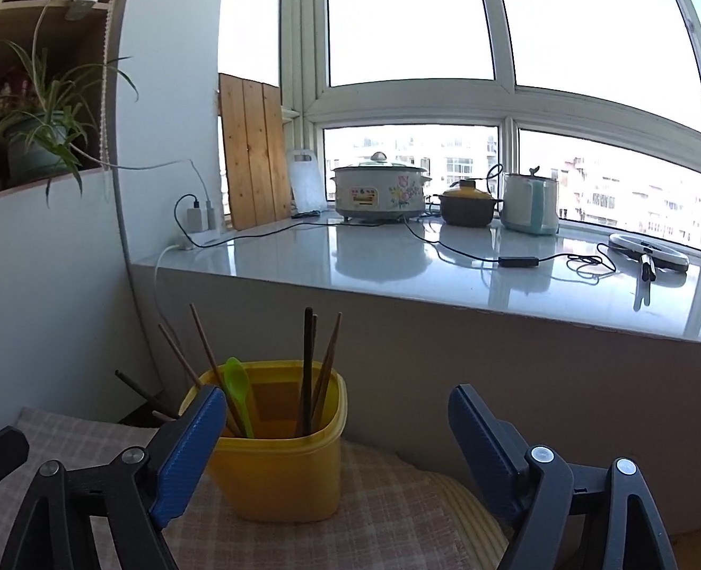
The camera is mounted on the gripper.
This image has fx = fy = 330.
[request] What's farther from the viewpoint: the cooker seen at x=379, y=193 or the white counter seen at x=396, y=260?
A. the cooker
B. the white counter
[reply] A.
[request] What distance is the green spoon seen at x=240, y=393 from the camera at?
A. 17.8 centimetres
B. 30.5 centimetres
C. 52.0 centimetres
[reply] B.
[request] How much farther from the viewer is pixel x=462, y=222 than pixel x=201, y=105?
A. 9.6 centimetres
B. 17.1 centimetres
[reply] B.
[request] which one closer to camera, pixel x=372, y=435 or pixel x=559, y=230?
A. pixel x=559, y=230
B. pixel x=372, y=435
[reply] B.
